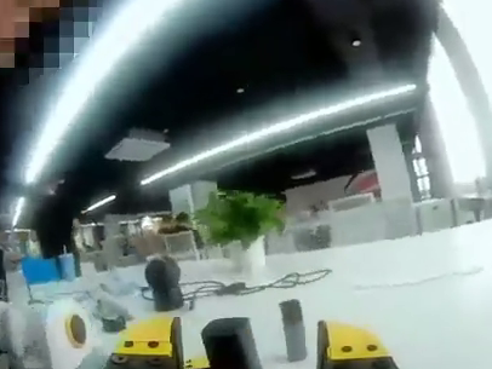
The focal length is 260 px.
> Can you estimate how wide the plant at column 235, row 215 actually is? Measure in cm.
About 18.2 centimetres, judging by the image.
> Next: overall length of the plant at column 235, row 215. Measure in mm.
Probably 341 millimetres.
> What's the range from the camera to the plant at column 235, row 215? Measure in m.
It's about 0.916 metres away.
